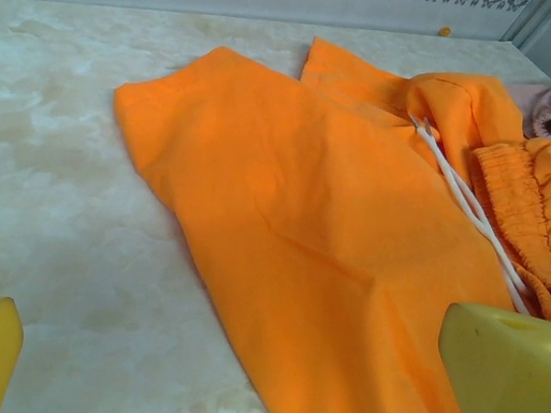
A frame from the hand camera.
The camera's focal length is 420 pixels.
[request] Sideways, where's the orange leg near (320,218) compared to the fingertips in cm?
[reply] Right: 6.4 cm
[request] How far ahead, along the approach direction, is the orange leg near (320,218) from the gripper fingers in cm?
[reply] 18.4 cm
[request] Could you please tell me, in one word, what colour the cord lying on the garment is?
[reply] White
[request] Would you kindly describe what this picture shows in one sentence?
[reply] An orange garment with a white drawstring lies on a pale, marbled surface, with yellow gripper fingers visible at the lower edges of the picture.
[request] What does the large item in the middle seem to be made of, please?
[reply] It seems to be made of soft fabric.
